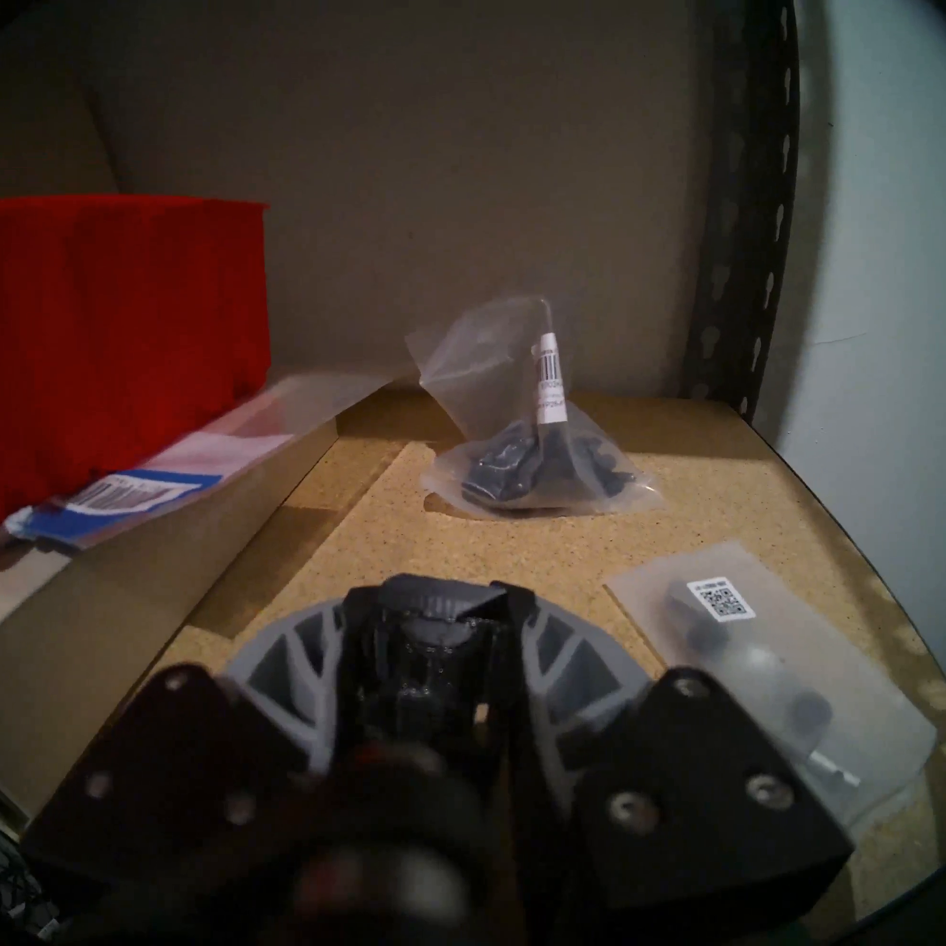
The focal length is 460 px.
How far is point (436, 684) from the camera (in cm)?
9.1
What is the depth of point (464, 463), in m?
0.187
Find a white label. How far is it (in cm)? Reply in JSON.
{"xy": [551, 399], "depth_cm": 15.8}
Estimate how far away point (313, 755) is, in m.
0.065
